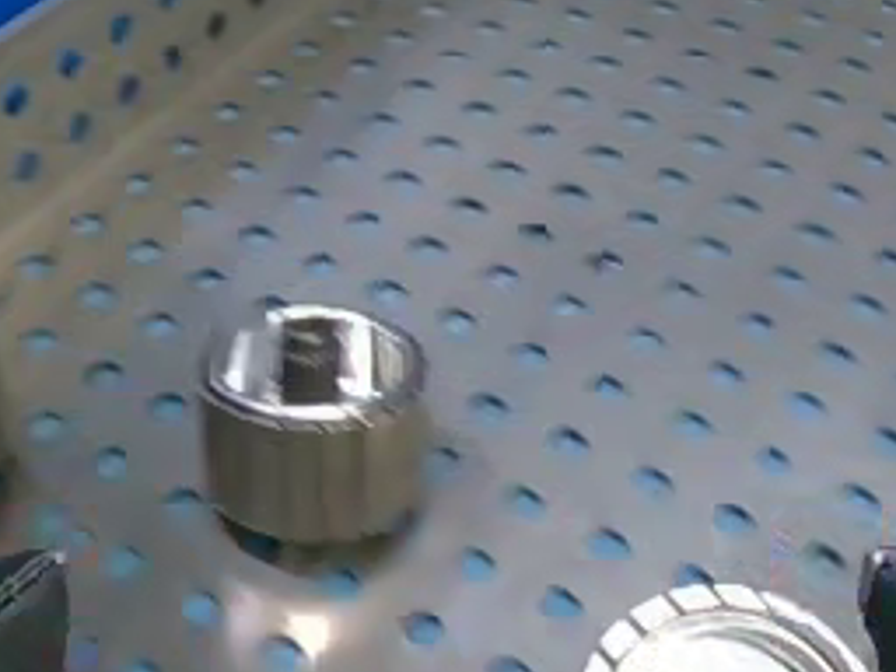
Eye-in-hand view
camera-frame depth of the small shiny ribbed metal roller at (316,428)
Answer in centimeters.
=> 20.3 cm.
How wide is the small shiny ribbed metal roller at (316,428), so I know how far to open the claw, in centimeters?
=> 3.5 cm.
